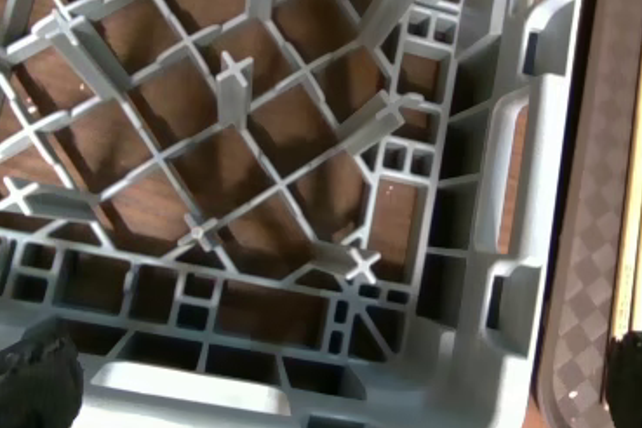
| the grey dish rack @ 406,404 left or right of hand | right |
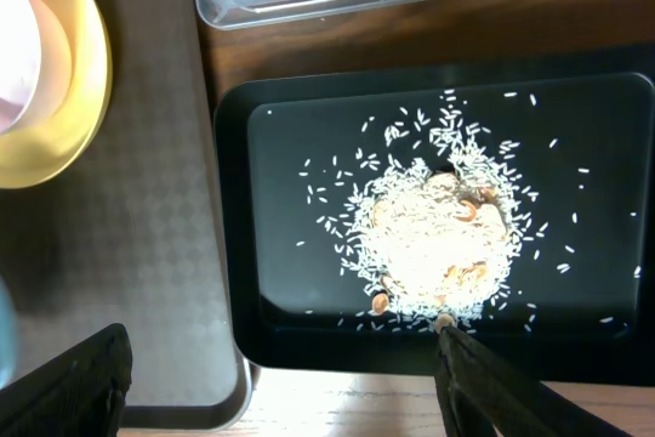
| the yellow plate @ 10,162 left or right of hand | left |
